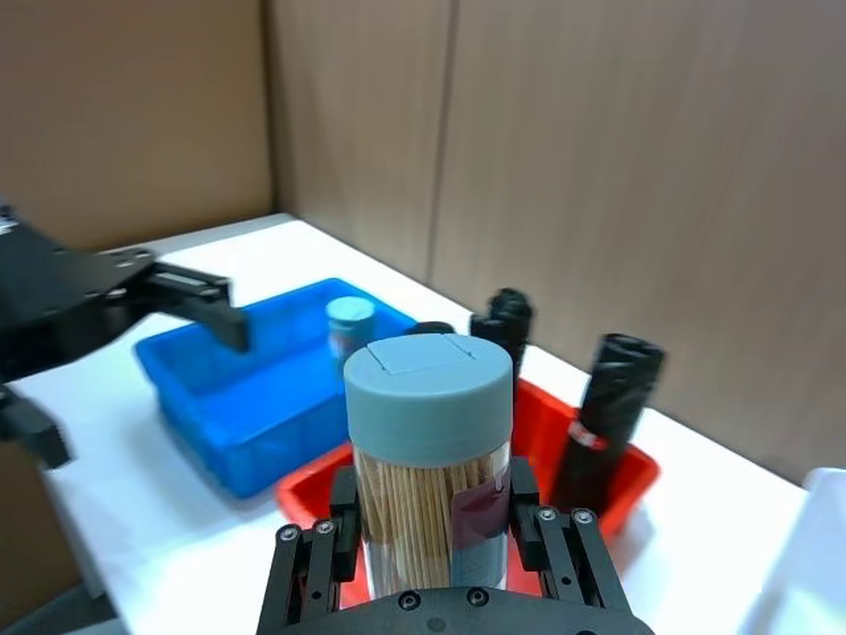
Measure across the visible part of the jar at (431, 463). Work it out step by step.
Physical span ≈ 4.1 cm
Endpoints: (355, 470), (509, 456)
Apparent span = √((509 − 355)² + (470 − 456)²) = 155 px
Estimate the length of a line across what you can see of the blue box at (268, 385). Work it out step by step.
Physical span ≈ 24.8 cm
Endpoints: (173, 428), (413, 320)
Apparent span = √((413 − 173)² + (428 − 320)²) = 263 px
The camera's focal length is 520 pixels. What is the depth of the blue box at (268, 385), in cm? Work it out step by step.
Distance = focal length × physical span / apparent span = 520 × 24.8 / 263 = 49.0 cm
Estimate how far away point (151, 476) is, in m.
0.434
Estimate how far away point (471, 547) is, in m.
0.137
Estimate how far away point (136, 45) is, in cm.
70.2
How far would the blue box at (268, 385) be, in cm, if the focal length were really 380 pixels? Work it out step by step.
Distance = focal length × physical span / apparent span = 380 × 24.8 / 263 = 35.8 cm
